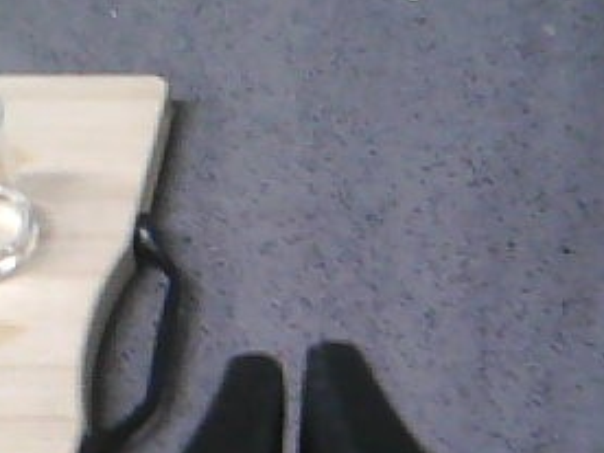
Q1. what depth is the spot at (123, 359) at
Round it.
A1. ~15 inches

Q2. how far the spot at (1, 160) from the spot at (101, 412)
Round it.
A2. ~4 inches

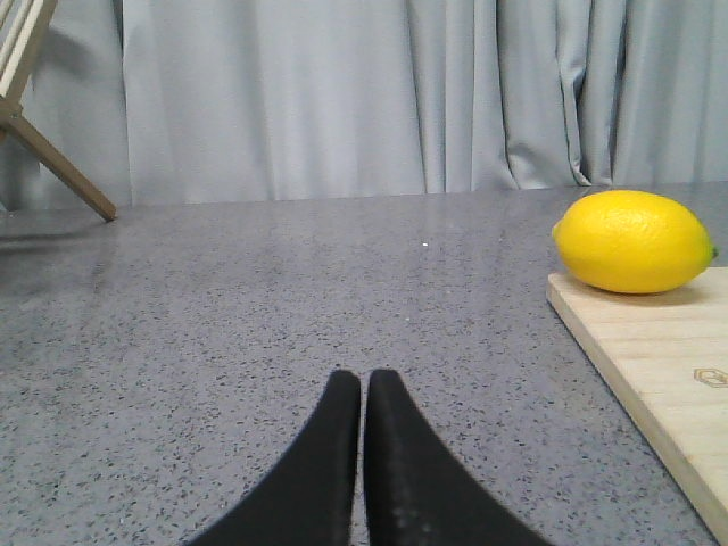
Q3. what depth is the spot at (345, 425) at
Round it.
A3. ~3 inches

Q4. how far the spot at (629, 39) from the spot at (345, 425)
Round it.
A4. ~27 inches

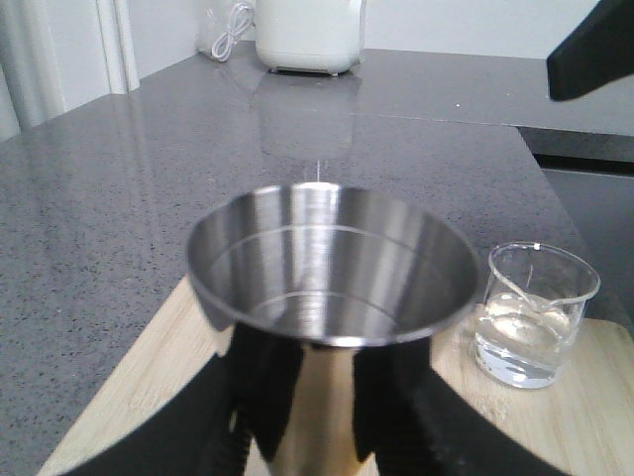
Q5. what depth is the spot at (448, 178) at
Round it.
A5. ~21 inches

Q6. how far the spot at (137, 21) from the spot at (408, 322)
Round it.
A6. ~35 inches

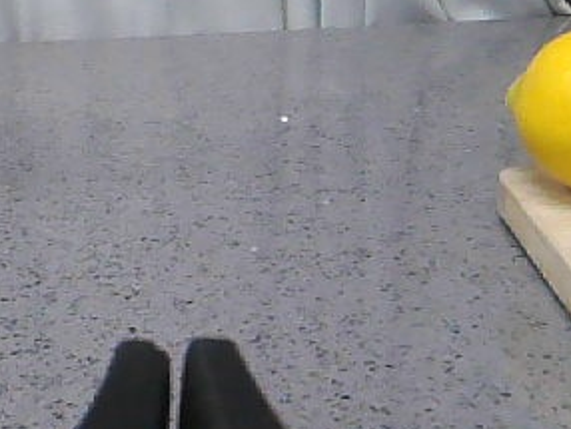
Q7. what depth is the spot at (312, 144) at
Round it.
A7. ~19 inches

Q8. how far the spot at (174, 194) from the spot at (144, 274)
Round it.
A8. ~3 inches

